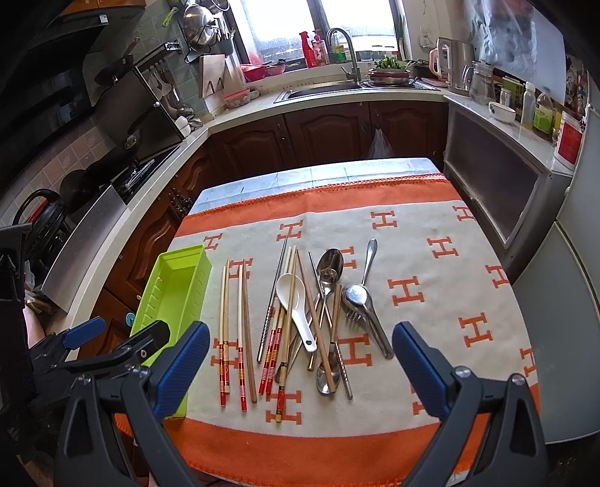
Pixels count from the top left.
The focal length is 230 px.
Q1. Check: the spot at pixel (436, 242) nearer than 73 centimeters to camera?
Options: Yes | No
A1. Yes

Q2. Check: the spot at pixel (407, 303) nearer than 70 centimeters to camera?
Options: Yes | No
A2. Yes

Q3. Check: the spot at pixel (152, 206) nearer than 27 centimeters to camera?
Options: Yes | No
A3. No

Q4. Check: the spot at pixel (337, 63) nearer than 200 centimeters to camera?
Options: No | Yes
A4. Yes

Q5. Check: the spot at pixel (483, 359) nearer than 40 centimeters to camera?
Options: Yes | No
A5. Yes

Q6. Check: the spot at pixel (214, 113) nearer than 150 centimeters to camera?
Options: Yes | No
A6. Yes

